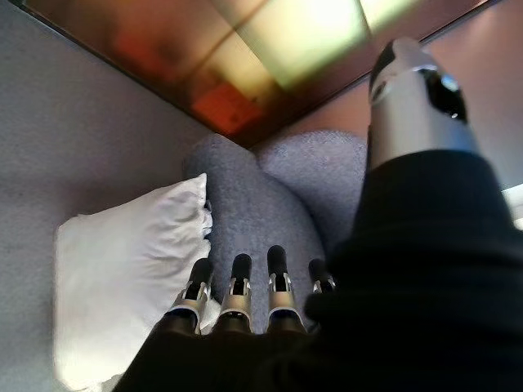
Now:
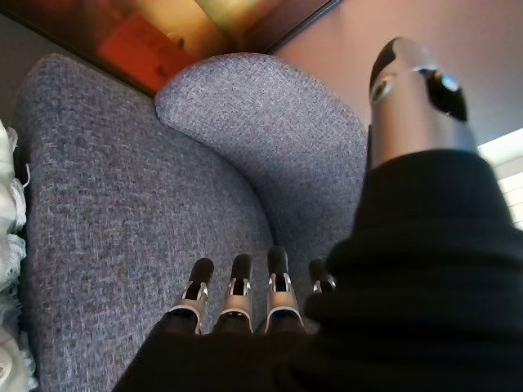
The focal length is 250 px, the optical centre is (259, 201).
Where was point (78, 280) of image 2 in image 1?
hidden
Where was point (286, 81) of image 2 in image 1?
[347, 143]
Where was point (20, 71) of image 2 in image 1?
[152, 124]
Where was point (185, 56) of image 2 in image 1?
[255, 109]
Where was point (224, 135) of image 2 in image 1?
[298, 177]
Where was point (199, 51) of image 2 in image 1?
[266, 104]
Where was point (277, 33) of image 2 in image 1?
[328, 92]
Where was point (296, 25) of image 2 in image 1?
[343, 86]
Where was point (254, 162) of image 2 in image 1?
[315, 196]
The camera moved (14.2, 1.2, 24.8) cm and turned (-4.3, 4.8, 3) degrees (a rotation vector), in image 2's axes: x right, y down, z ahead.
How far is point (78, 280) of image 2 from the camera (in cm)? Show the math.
Match in image 1: hidden, so can't triangulate
Depth by eye ≈ 29.7 cm
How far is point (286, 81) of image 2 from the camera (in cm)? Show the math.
Match in image 1: (347, 143)
Lens distortion: small
Without the rotation = (347, 143) rotated by (4.3, -4.8, -3) degrees = (322, 121)
Parallax in y = 121 - 81 = 40 px
Pixels from centre = 121 - 201 = -80 px
Depth = (focal length · move down - pixels from centre · move ahead) / parallax = (250 · 1.2 - (-80) · 24.8) / 40 = (300 - (-1984)) / 40 = 2284 / 40 = 57.1 cm
